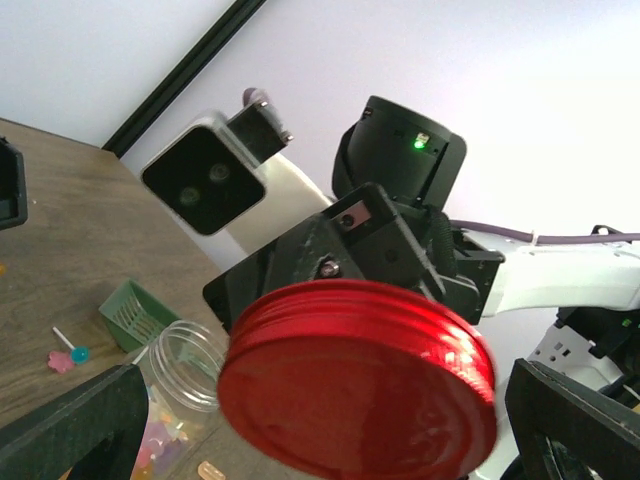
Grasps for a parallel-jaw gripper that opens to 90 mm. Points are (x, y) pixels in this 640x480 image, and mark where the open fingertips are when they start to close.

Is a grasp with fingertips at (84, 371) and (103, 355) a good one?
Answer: No

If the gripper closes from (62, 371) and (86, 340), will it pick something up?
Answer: Yes

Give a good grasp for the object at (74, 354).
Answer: [[51, 364], [96, 348]]

